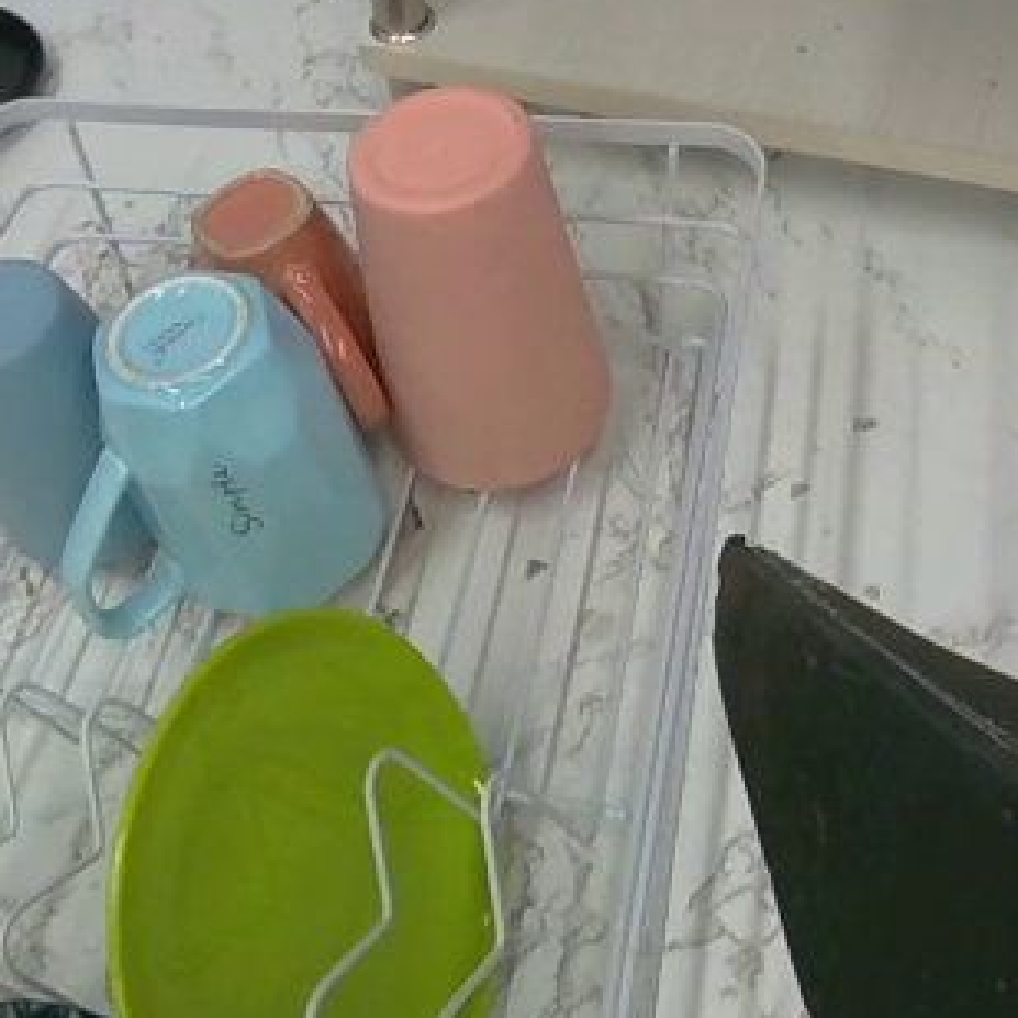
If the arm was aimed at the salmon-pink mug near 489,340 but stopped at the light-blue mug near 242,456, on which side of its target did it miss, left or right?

left

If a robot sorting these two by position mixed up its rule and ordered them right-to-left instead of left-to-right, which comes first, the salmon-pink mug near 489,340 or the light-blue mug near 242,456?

the salmon-pink mug

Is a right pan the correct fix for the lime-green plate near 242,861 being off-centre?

no

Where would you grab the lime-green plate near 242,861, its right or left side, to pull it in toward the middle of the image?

right

